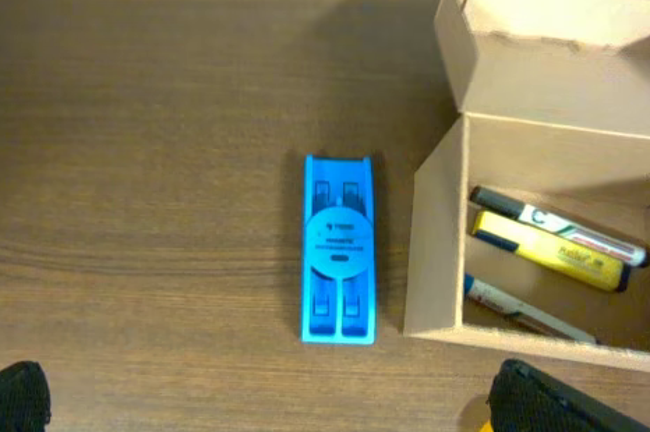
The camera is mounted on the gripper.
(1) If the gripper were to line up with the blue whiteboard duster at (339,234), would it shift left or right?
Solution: My answer: right.
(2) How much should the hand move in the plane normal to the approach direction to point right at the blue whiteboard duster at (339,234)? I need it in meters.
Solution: It's 0.049 m right and 0.085 m down.
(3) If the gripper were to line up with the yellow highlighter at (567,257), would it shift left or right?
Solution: My answer: right.
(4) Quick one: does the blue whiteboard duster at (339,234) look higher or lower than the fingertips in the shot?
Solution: In the shot, the blue whiteboard duster at (339,234) appears higher than the fingertips.
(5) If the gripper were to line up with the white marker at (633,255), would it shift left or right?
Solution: My answer: right.
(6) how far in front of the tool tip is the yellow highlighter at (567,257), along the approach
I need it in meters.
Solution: 0.230 m forward.
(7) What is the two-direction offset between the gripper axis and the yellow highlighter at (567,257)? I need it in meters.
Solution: The gripper should go 0.226 m right and 0.104 m down.
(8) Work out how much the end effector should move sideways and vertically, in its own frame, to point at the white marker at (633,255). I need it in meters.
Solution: The sideways and vertical offset from the gripper's axis to the white marker at (633,255) is 0.277 m right and 0.102 m down.
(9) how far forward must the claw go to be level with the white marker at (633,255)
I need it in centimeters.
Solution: 22.9 cm along the approach axis.
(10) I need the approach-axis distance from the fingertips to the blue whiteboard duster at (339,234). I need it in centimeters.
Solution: Something like 23.1 cm.
